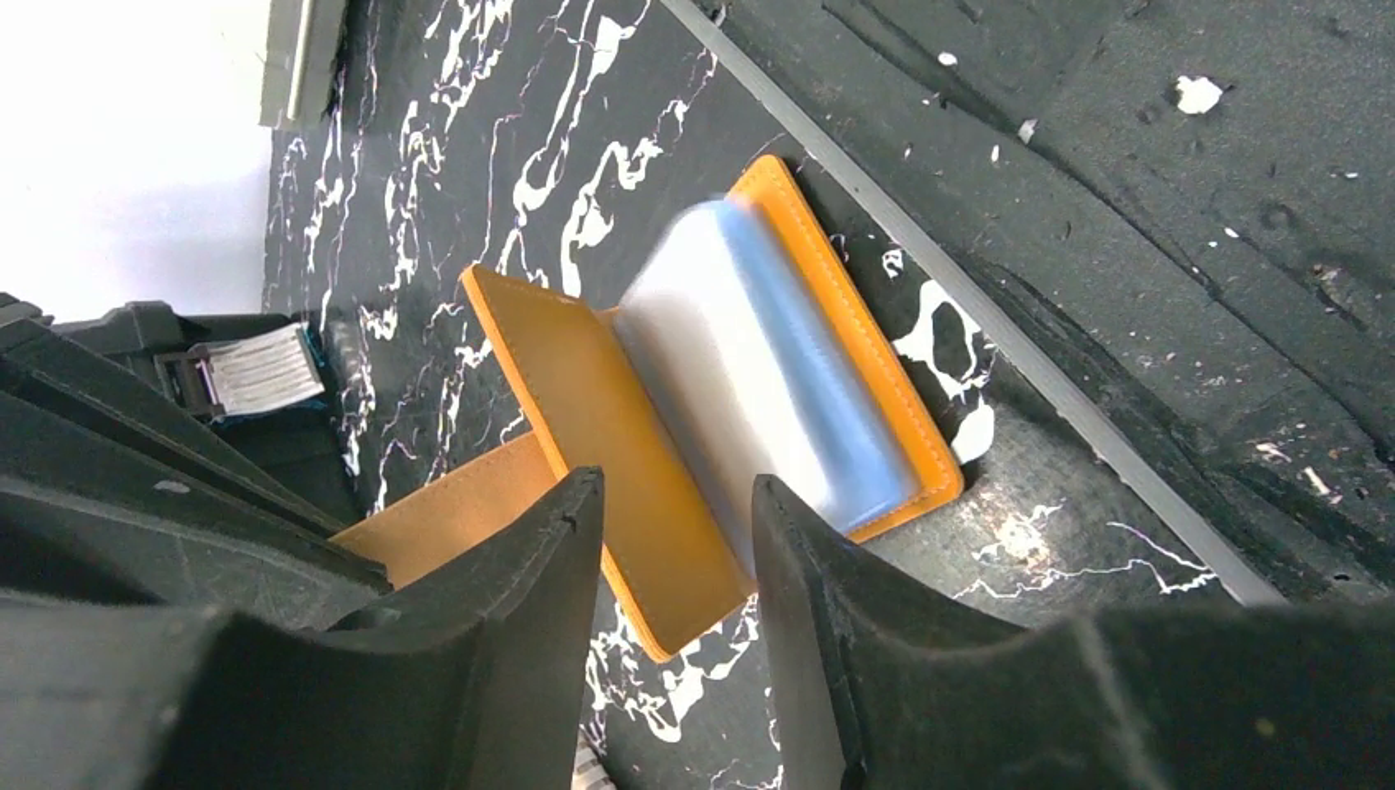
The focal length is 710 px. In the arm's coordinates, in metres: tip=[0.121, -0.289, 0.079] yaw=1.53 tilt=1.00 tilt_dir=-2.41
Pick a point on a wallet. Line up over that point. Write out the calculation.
Wallet: pixel (670, 566)
Where the gripper would land: (795, 448)
Gap right in the image ~ -0.010 m
Gap up in the image ~ -0.024 m
Image right, in the arm's axes = (cos(yaw), sin(yaw)) = (cos(1.53), sin(1.53)) = (0.041, 0.999)
Image up, in the arm's axes = (-sin(yaw), cos(yaw)) = (-0.999, 0.041)
Move = gap right * image right + gap up * image up = -0.010 * (0.041, 0.999) + (-0.024) * (-0.999, 0.041) = (0.024, -0.011) m
Goal = tip + move = (0.121, -0.289) + (0.024, -0.011) = (0.145, -0.300) m
Distance to move = sqrt(0.024**2 + (-0.011)**2) = 0.026 m
Lined up before moving (within 0.02 m)? 0.026 >= 0.02, so no
